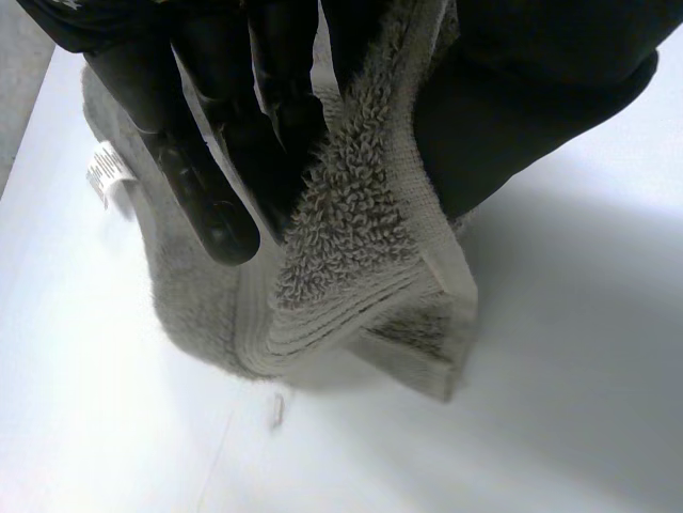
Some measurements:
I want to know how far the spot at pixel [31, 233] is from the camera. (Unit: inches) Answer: 18.4 in
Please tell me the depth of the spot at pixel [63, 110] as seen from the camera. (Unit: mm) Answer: 491 mm
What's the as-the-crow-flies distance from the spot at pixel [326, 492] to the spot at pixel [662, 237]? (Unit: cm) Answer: 22.9 cm
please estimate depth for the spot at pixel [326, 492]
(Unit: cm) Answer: 24.9 cm
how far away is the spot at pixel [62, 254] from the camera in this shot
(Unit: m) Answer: 0.413 m
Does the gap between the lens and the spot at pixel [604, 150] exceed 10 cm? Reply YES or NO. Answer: YES
